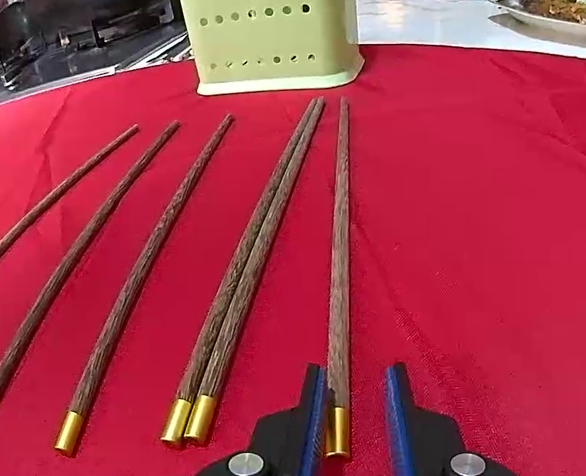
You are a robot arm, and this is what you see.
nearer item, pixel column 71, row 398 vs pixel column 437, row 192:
pixel column 71, row 398
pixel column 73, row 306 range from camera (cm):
19.1
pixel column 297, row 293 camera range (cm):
17.3
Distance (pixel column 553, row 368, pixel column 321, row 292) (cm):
9.1
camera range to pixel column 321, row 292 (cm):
17.2
